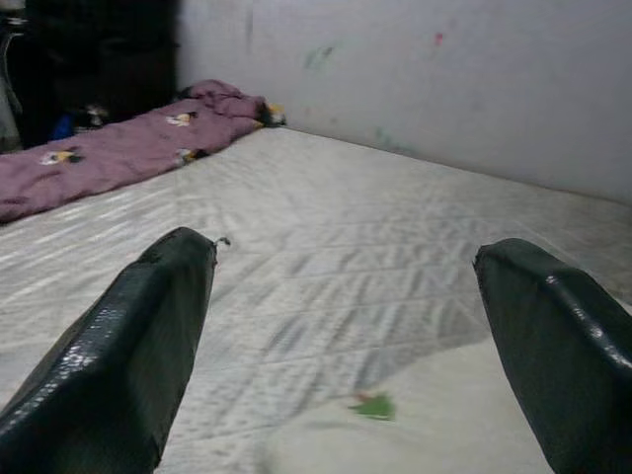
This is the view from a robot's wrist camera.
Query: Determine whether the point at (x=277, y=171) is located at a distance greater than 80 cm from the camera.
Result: yes
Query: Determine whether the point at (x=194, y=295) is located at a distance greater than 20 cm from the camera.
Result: no
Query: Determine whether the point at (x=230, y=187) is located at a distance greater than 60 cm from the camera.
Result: yes
